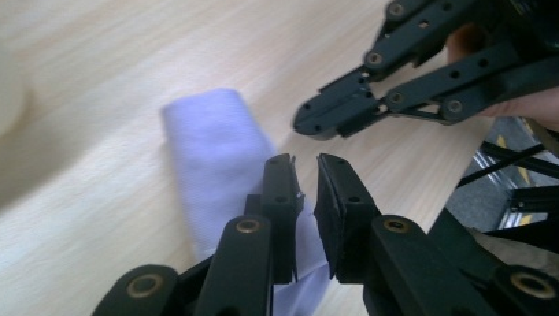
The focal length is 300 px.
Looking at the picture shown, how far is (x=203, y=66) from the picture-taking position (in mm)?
160

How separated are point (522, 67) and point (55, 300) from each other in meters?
0.200

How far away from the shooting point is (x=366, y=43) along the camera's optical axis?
213 mm

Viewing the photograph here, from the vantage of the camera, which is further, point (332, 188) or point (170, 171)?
point (170, 171)

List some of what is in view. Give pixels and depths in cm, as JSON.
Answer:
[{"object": "cloth", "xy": [219, 166], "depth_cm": 10.9}]

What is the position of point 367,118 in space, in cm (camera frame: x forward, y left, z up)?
(14.0, -4.1, 1.9)

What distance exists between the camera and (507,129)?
142.3 centimetres

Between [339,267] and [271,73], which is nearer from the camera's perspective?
[339,267]

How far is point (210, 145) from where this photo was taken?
11.5 centimetres

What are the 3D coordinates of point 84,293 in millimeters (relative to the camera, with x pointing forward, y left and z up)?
(120, 80, -56)

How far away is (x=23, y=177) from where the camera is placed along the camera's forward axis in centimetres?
12.0

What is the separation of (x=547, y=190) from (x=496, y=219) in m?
0.233

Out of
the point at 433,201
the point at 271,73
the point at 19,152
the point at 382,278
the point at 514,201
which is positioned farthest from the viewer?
the point at 514,201

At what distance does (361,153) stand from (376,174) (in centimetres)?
1.7

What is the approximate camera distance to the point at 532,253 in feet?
1.178

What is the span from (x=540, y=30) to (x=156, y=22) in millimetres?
167

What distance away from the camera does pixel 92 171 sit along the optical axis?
13.0 centimetres

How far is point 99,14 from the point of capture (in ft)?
0.473
